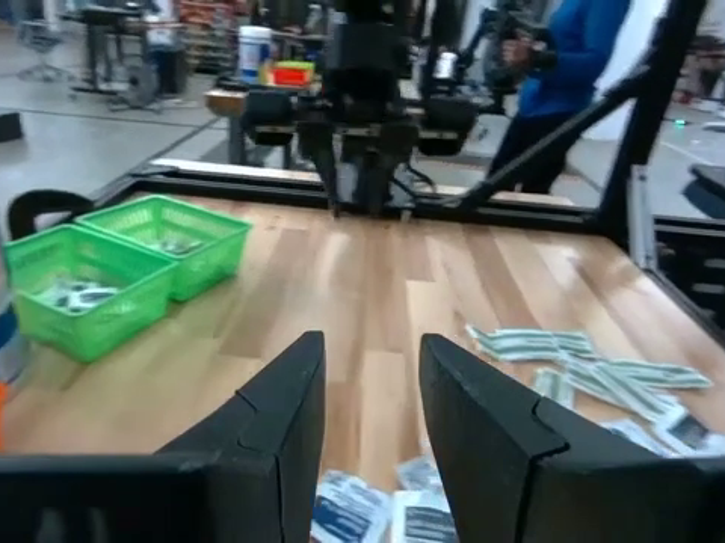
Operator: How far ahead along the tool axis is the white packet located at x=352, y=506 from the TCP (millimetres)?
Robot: 139 millimeters from the fingertips.
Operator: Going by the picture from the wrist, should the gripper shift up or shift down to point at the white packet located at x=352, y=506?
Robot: Camera frame says down.
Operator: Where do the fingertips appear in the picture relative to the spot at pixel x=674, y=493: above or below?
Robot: The fingertips appear above the spot at pixel x=674, y=493 in the picture.
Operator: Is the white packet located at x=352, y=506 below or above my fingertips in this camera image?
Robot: In the camera image, the white packet located at x=352, y=506 is below the fingertips.
